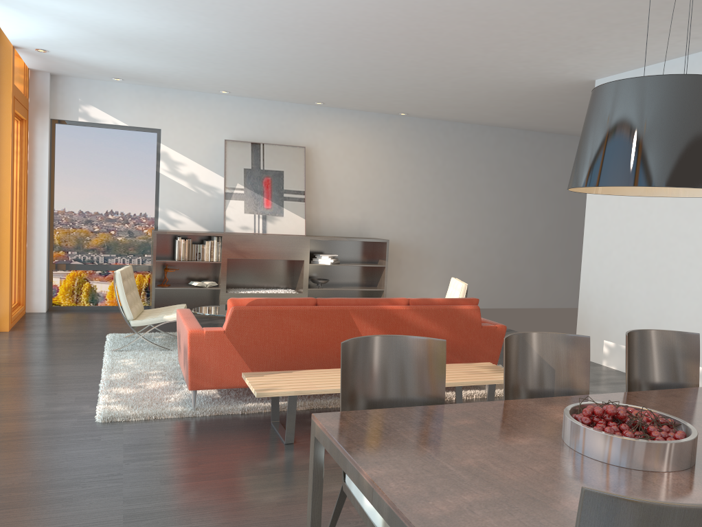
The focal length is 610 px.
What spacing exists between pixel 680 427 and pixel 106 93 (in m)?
8.13

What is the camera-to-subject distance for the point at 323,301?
4.57 meters

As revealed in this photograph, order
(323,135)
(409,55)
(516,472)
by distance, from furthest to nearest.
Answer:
1. (323,135)
2. (409,55)
3. (516,472)

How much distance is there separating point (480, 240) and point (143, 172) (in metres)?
5.60

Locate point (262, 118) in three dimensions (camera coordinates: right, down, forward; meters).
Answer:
(-1.32, -2.15, 9.04)

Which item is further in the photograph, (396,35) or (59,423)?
(396,35)

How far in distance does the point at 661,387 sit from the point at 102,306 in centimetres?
742

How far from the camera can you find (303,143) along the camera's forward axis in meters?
9.29

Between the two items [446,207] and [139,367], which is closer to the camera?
[139,367]

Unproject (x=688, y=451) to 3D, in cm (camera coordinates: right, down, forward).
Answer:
(108, 60, 196)

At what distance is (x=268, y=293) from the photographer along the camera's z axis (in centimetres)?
862

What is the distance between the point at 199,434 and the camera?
13.1ft

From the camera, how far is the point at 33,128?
7894 millimetres

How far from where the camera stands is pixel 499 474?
1.85 meters

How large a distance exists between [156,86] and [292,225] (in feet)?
8.81

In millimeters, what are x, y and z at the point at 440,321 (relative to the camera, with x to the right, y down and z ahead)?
(714, 460, 4856)

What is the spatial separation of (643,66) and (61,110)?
7.10m

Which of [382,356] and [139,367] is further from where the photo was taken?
[139,367]

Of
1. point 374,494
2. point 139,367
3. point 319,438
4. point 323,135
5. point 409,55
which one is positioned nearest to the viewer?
point 374,494

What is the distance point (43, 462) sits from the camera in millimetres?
3444

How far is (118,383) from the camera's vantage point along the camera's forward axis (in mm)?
4897

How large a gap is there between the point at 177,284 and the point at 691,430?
7.38 meters

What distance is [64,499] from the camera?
3033 mm
